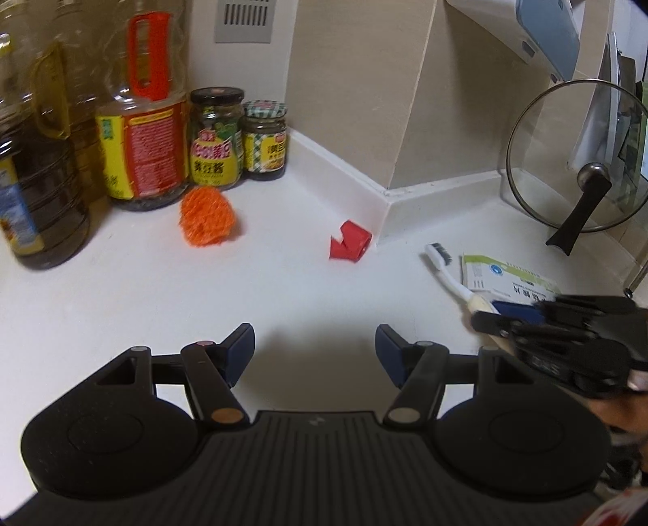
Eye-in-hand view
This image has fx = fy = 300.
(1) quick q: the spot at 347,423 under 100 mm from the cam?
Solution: Yep
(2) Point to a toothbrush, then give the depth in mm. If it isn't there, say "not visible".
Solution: 446,271, 287 mm
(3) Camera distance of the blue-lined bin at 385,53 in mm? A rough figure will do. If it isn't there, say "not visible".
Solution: not visible
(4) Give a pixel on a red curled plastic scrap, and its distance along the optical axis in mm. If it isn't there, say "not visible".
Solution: 350,245, 283 mm
